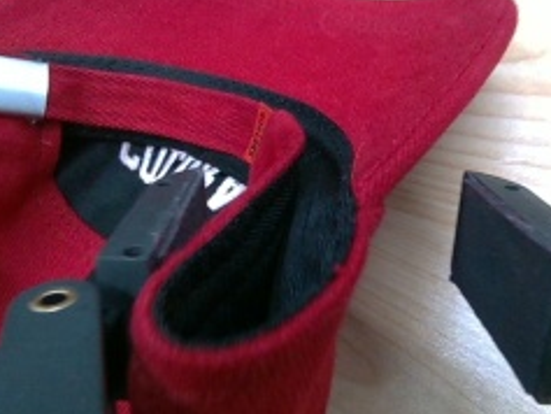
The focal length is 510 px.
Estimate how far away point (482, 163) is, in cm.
15.8
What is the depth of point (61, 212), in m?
0.176
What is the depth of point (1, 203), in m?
0.169
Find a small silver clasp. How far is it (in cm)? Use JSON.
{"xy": [8, 84], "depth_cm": 15.9}
